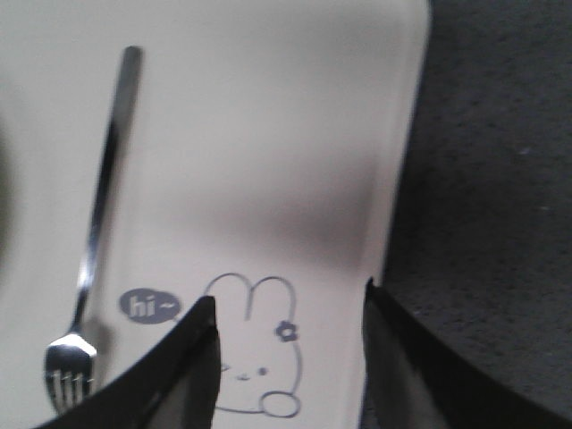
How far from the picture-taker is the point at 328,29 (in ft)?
0.72

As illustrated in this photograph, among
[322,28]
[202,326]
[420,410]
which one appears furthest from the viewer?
[322,28]

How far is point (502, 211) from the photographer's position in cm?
22.6

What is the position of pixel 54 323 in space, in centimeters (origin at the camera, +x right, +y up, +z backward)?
(-11.7, -6.1, -22.7)

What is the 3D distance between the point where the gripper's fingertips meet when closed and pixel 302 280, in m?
0.11

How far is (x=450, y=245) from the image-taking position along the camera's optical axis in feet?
0.74

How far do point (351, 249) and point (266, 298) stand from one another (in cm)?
5.0

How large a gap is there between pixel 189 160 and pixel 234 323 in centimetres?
8.7

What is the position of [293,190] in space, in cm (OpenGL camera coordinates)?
(0.5, 0.7, -22.4)

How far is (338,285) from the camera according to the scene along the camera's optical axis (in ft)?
0.74

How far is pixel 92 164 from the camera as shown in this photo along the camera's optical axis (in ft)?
0.73

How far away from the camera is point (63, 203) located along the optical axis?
22.3cm

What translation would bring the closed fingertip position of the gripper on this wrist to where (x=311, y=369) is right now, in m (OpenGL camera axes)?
(0.012, -0.053, -0.111)

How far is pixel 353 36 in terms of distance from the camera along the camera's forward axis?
219 mm

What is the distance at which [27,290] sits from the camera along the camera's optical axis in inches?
8.89

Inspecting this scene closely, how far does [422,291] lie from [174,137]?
0.15 m

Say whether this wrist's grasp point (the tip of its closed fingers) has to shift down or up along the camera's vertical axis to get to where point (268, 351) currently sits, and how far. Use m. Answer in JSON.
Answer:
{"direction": "down", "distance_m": 0.044}

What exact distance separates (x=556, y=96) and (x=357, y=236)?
0.12m

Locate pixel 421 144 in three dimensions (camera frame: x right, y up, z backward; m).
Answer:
(0.070, 0.030, -0.224)

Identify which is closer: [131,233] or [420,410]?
[420,410]

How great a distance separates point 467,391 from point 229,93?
0.600 ft

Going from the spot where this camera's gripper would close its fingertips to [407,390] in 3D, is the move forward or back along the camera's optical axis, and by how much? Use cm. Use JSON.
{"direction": "back", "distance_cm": 3.8}

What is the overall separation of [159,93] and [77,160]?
5.3 cm

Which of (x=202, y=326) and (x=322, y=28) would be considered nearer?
(x=202, y=326)

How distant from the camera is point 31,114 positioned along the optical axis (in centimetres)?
22.0

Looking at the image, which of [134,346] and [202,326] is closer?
[202,326]

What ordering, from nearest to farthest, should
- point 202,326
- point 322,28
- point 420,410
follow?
point 420,410
point 202,326
point 322,28
